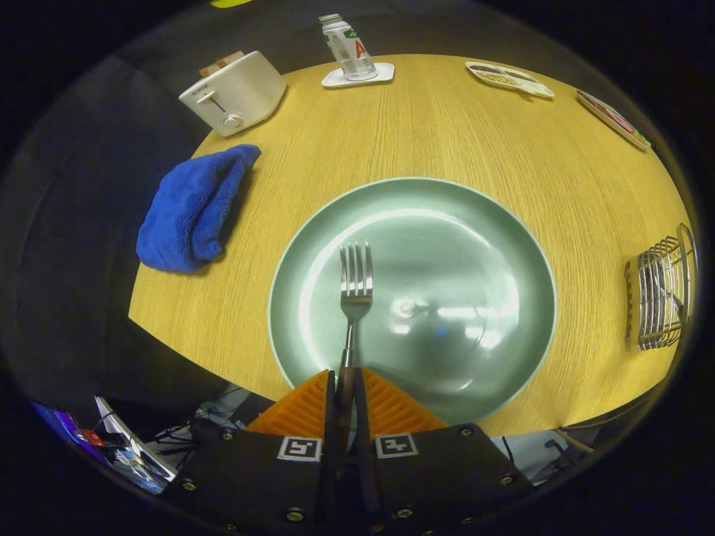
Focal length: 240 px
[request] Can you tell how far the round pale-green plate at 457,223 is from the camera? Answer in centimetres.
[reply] 18.1 cm
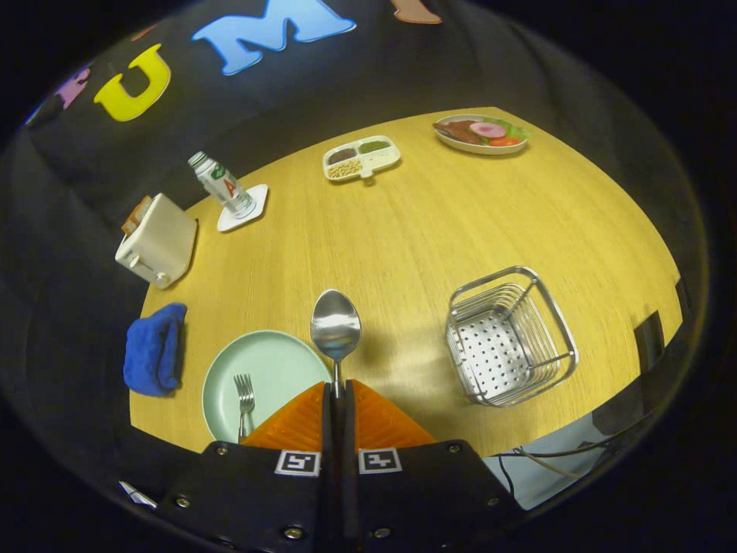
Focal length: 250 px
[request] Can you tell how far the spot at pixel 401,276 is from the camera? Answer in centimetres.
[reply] 32.3 cm
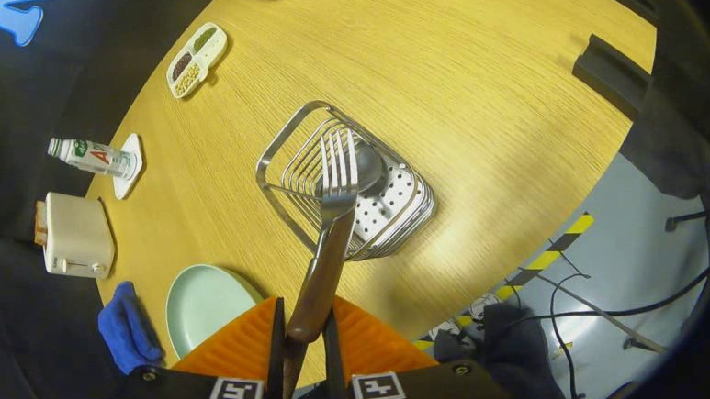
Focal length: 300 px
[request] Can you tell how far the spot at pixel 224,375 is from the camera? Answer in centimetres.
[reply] 7.3 cm
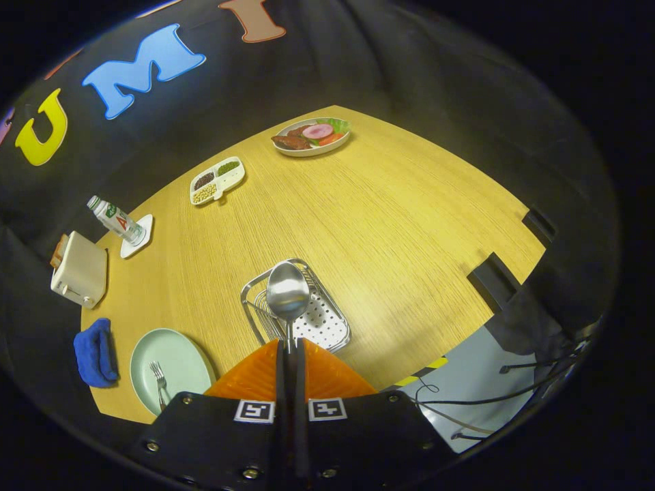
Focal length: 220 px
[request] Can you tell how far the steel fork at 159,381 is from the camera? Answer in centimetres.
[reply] 22.9 cm
